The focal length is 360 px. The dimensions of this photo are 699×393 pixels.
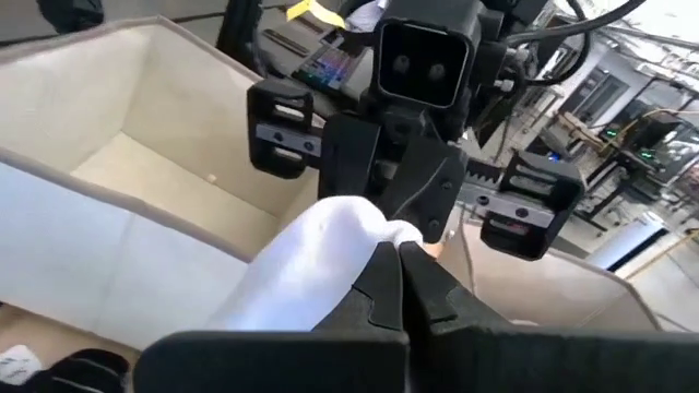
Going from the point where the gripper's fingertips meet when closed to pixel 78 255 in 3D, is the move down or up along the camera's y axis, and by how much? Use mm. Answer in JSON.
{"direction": "down", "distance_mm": 28}

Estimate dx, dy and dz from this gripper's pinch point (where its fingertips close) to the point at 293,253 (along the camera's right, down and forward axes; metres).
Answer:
(-0.032, 0.002, 0.022)

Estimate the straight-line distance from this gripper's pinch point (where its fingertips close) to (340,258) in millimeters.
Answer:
24

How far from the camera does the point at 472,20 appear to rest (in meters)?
0.172

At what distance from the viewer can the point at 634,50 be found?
437.9 centimetres

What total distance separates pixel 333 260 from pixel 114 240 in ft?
0.732

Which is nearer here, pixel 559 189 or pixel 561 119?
pixel 559 189

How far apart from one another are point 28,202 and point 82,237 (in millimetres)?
40

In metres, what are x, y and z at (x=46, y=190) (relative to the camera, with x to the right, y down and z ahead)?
(-0.209, -0.005, 0.240)

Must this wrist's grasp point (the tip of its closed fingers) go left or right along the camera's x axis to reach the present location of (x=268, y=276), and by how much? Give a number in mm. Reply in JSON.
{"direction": "left", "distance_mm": 41}

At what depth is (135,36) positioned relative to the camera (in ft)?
1.356

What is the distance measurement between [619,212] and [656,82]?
173.4 centimetres

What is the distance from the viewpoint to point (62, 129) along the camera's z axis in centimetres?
37.8

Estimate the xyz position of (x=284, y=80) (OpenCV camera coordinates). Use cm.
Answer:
(-17.6, -30.6, 92.4)

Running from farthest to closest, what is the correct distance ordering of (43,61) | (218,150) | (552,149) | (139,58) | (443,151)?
1. (552,149)
2. (218,150)
3. (139,58)
4. (43,61)
5. (443,151)

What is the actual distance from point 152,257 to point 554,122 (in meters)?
4.963

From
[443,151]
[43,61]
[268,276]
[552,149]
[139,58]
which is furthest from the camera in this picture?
[552,149]

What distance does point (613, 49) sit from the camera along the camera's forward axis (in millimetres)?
4413

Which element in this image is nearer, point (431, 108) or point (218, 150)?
point (431, 108)

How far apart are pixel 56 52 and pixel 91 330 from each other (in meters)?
0.262

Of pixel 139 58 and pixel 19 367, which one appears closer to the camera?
pixel 19 367

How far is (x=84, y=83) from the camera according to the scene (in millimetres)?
370

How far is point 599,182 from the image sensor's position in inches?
149.73

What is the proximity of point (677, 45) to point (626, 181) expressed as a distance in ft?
6.264

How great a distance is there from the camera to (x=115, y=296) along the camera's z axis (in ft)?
1.013

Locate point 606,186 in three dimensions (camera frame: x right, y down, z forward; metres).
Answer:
(2.725, -0.122, 3.762)

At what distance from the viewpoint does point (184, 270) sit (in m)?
0.282
